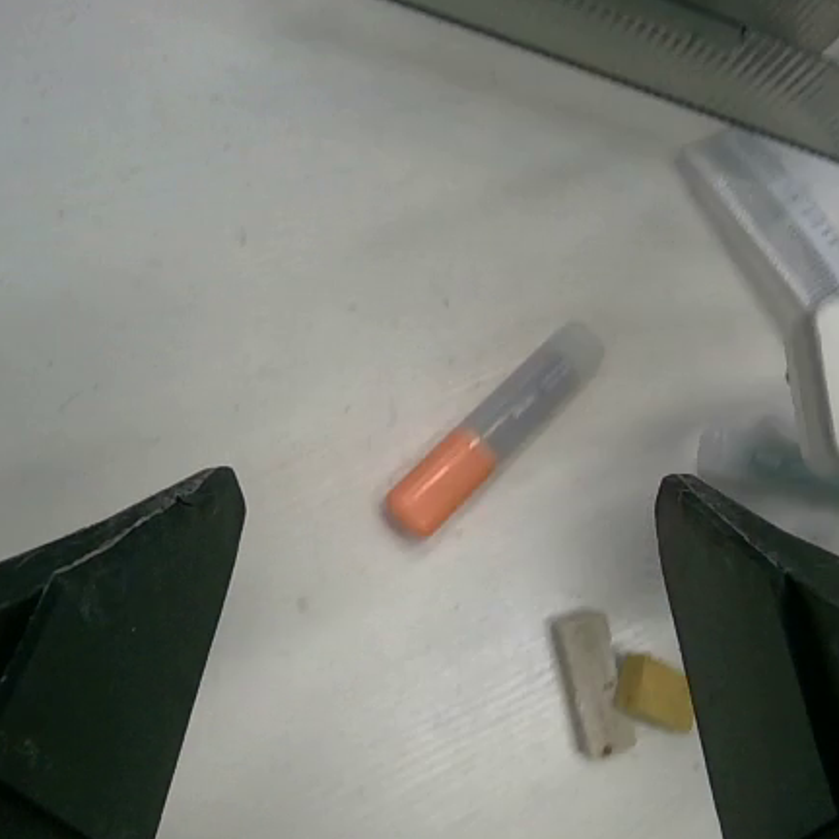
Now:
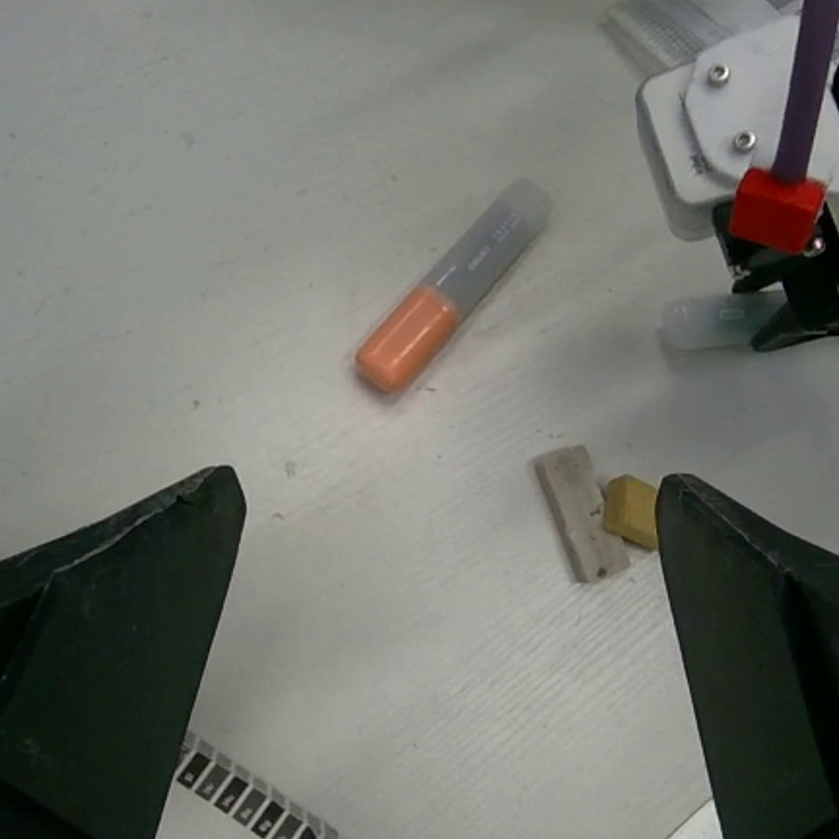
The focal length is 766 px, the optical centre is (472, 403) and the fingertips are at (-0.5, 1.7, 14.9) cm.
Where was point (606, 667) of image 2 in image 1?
out of view
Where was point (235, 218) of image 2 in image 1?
[280, 328]
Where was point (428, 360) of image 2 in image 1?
[458, 504]
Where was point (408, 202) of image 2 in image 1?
[458, 331]
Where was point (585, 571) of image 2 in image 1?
[590, 746]
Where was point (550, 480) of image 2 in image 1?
[566, 645]
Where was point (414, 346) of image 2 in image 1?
[446, 492]
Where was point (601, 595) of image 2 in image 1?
[602, 772]
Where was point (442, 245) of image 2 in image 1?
[487, 381]
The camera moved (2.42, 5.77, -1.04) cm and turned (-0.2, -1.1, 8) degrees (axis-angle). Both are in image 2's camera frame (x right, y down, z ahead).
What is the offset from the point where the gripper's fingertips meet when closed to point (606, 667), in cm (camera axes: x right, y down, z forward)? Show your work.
In image 1: out of view, so can't triangulate
Depth: about 30.8 cm
Right of the camera = (x - centre x) * depth / focal length = (606 - 472) * 30.8 / 766 = 5.4 cm
Down from the camera = (y - centre y) * depth / focal length = (667 - 403) * 30.8 / 766 = 10.6 cm
Offset = (right, down, depth) - fingertips = (5.4, 10.6, 30.8) - (-0.5, 1.7, 14.9) = (5.9, 8.9, 15.9) cm
Between the fingers? no
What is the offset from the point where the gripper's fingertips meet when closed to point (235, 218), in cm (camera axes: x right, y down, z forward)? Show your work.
In image 1: (280, 328)
Lens distortion: small
With the camera's turn undone = (280, 328) rotated by (0.2, 1.1, -8) degrees = (287, 352)
Parallax in y = 352 - 218 = 134 px
Pixels from centre = 352 - 403 = -51 px
Depth = (focal length * move down - pixels from centre * move ahead) / parallax = (766 * 5.77 - (-51) * (-1.04)) / 134 = (4419.82 - 53.04) / 134 = 4366.78 / 134 = 32.6 cm
Right of the camera = (x - centre x) * depth / focal length = (235 - 472) * 32.6 / 766 = -10.1 cm
Down from the camera = (y - centre y) * depth / focal length = (218 - 403) * 32.6 / 766 = -7.9 cm
Offset = (right, down, depth) - fingertips = (-10.1, -7.9, 32.6) - (-0.5, 1.7, 14.9) = (-9.6, -9.6, 17.7) cm
Between the fingers? no
